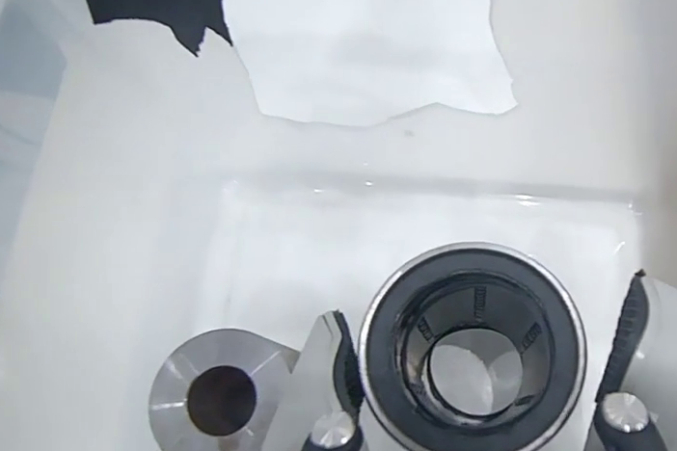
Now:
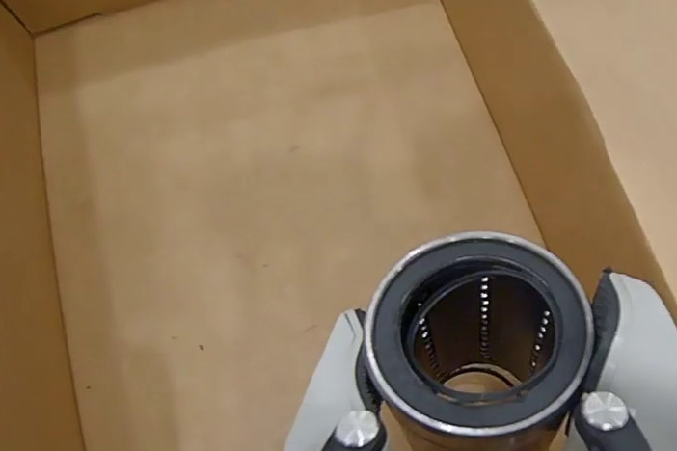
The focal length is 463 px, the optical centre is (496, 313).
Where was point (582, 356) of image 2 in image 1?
moved
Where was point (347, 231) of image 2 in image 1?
out of view
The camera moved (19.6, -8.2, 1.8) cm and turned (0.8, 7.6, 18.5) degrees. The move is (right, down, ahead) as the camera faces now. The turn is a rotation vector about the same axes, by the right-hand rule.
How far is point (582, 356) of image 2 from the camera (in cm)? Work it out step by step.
In image 1: it moved, so can't triangulate
Depth ≈ 10.3 cm
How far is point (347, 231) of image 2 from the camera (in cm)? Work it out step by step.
In image 1: out of view, so can't triangulate
Depth ≈ 20.2 cm
